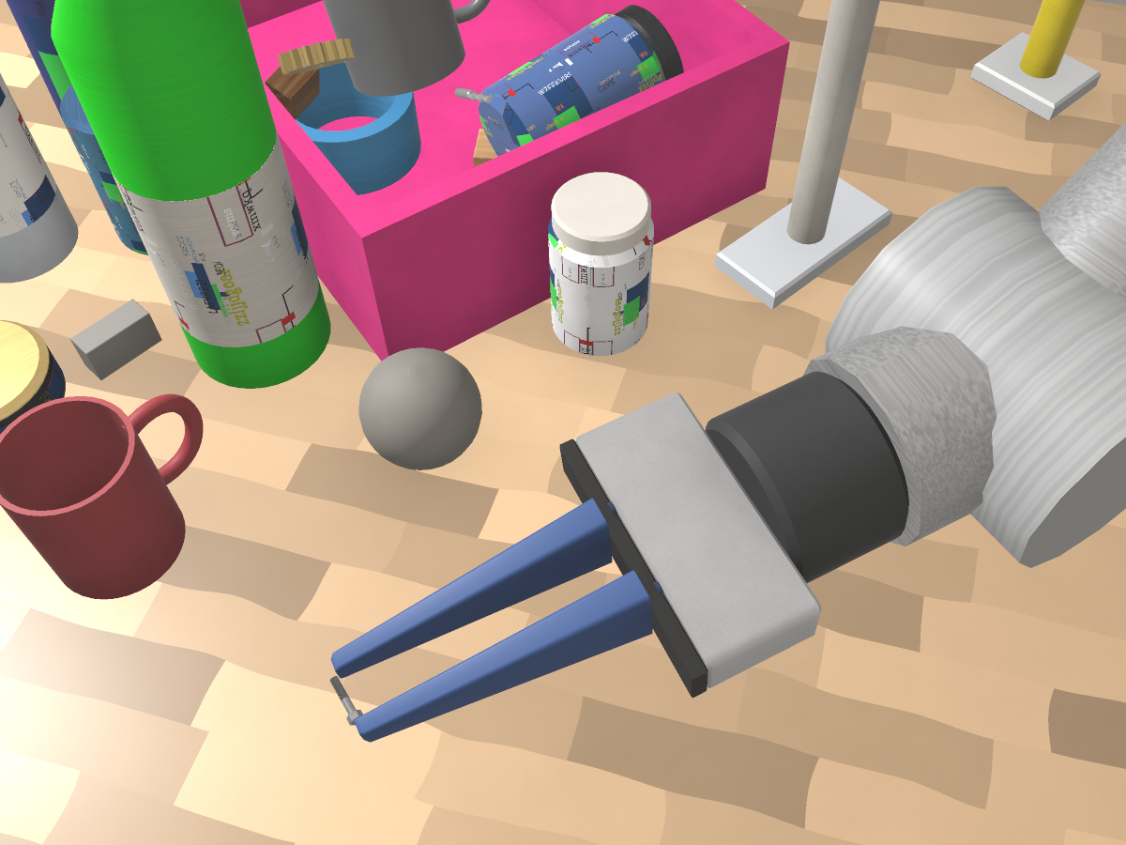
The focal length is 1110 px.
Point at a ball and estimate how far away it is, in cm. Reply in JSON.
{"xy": [420, 408], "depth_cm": 59.9}
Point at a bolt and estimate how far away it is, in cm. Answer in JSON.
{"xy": [345, 700], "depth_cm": 36.7}
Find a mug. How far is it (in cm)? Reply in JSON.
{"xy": [78, 465], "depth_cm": 61.5}
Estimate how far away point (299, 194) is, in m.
0.675
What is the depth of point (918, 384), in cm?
37.2
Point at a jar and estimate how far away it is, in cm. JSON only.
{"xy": [579, 78], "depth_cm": 69.9}
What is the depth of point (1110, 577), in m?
0.601
